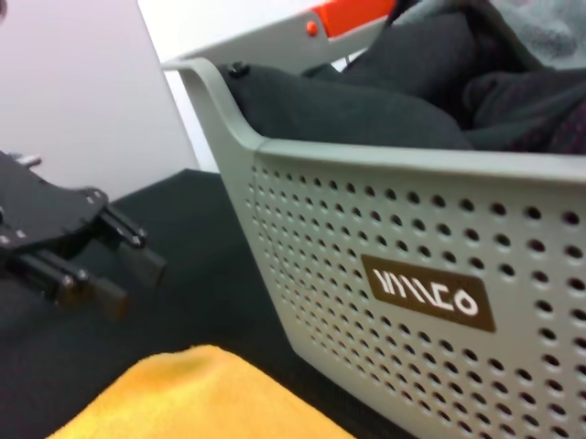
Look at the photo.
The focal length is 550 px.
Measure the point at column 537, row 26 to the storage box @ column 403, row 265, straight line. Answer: 5.4 inches
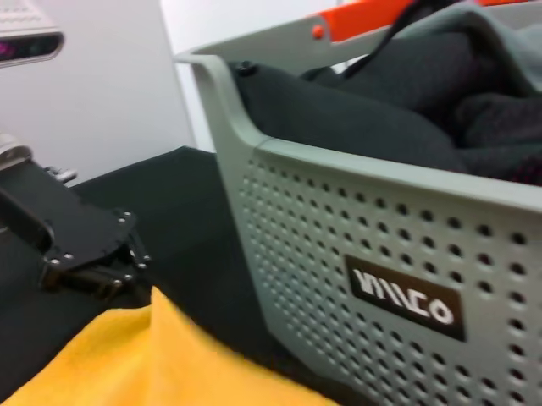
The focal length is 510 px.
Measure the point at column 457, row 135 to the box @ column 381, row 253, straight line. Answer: 2.9 inches
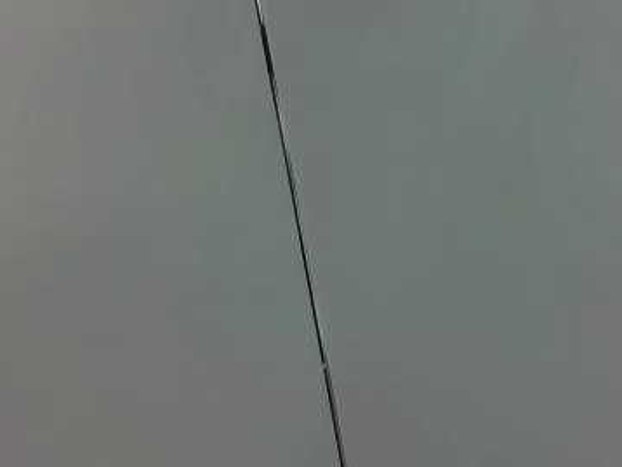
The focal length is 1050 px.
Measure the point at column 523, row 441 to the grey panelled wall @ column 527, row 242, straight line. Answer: 6.2 inches
